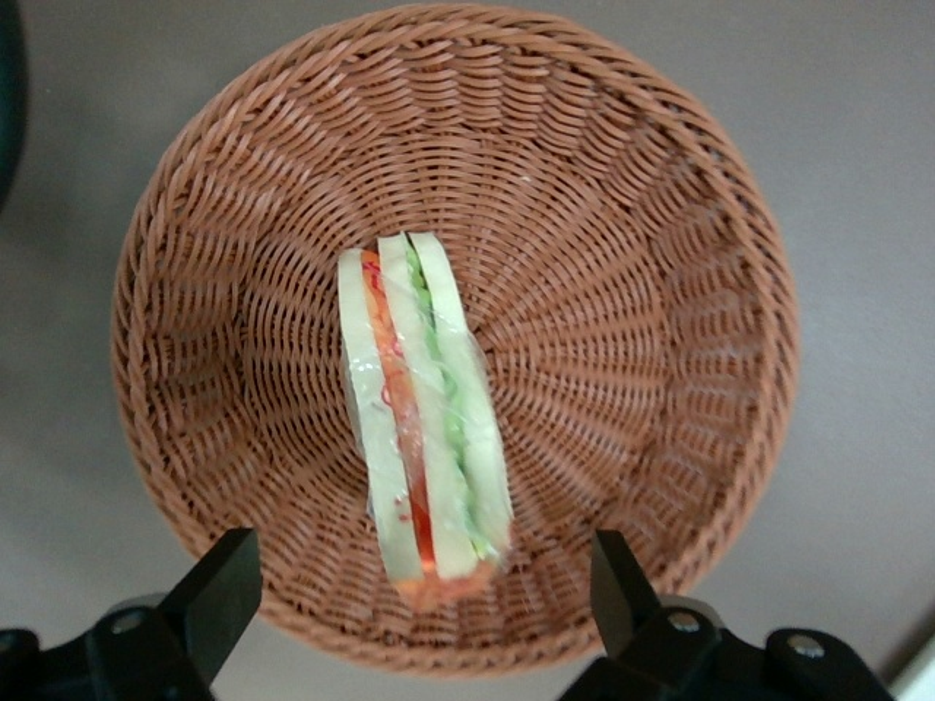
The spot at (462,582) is 12.3 centimeters above the table.
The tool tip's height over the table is 13.9 centimeters.
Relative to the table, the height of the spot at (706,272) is 3.7 centimeters.
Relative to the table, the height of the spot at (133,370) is 5.3 centimeters.
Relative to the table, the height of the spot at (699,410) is 3.1 centimeters.
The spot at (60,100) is 0.0 centimeters above the table.
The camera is 29.1 centimeters above the table.
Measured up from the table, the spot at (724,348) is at 3.9 centimeters.
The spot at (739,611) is 0.0 centimeters above the table.
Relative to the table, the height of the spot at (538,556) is 1.6 centimeters.
